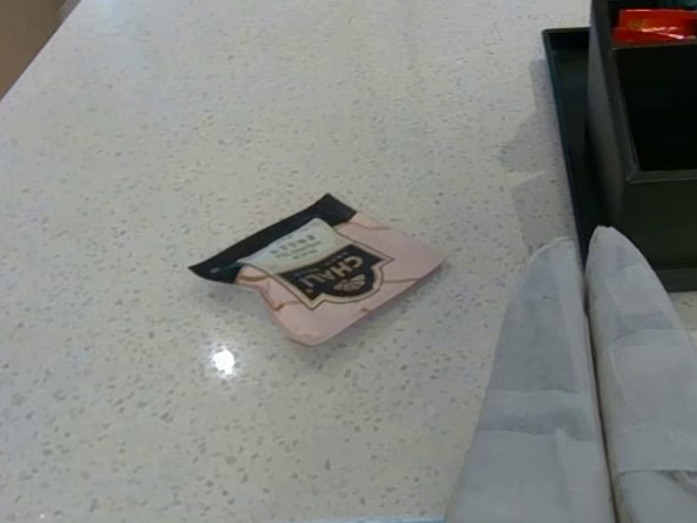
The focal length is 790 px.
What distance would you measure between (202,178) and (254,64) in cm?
13.4

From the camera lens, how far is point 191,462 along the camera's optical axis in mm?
333

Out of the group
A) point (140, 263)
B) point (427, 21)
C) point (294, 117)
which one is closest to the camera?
point (140, 263)

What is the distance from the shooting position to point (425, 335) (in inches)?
14.18

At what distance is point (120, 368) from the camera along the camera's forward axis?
37.8 cm

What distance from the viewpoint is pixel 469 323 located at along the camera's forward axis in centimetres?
36.1

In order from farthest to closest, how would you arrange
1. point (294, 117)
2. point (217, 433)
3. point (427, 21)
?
1. point (427, 21)
2. point (294, 117)
3. point (217, 433)

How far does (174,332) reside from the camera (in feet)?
1.278

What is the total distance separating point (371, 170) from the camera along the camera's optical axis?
1.515ft

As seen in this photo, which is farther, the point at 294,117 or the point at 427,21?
the point at 427,21

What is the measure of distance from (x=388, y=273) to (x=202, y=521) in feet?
0.458

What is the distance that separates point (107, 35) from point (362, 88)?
21.5 centimetres

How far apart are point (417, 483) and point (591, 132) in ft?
0.700

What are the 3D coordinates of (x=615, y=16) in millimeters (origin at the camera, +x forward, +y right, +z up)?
(385, 132, 122)

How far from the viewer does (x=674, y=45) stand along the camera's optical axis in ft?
1.171

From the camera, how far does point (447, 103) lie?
0.506 m

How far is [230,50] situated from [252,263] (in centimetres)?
25.3

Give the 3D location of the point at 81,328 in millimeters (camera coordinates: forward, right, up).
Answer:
(401, -122, -32)

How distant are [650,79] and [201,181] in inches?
9.94

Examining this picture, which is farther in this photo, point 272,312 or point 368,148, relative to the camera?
point 368,148

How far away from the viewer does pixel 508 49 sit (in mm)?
547

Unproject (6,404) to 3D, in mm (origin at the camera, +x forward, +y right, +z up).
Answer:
(373, -144, -62)

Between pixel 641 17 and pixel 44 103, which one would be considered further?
pixel 44 103
